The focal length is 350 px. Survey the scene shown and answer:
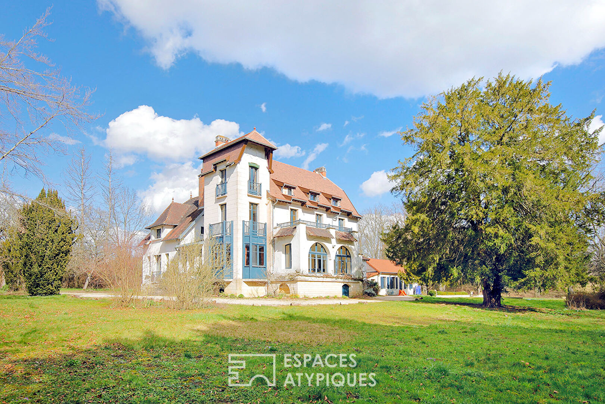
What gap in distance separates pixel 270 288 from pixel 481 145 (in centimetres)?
1777

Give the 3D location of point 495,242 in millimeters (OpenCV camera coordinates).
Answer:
(10258, 2179, 18797)

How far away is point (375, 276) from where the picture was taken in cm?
3981

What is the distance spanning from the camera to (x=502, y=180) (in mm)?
18578

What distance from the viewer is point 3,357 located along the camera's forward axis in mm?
6117

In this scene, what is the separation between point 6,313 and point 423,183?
20.8 meters

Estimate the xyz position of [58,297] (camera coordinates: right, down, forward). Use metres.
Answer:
(-12.85, 5.03, 18.58)

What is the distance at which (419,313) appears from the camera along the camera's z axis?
16.7 meters

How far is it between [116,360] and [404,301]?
22019 millimetres

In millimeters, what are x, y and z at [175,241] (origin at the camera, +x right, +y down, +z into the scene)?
(-11873, 3714, 32938)

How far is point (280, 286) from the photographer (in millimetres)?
27562

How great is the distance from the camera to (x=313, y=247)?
2950 centimetres

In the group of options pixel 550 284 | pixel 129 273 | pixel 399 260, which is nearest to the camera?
pixel 129 273

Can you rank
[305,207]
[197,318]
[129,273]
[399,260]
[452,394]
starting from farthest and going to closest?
[305,207] > [399,260] > [129,273] > [197,318] > [452,394]

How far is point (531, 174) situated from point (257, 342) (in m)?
17.3

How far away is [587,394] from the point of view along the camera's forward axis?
17.3 ft

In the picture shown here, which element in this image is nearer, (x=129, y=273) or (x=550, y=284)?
(x=129, y=273)

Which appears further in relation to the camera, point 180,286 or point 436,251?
point 436,251

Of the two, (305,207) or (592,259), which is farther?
(305,207)

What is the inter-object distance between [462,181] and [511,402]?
17.3m

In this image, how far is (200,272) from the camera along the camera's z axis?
1452 cm

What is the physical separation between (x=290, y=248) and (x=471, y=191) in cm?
1429

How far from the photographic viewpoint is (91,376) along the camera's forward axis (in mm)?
5340
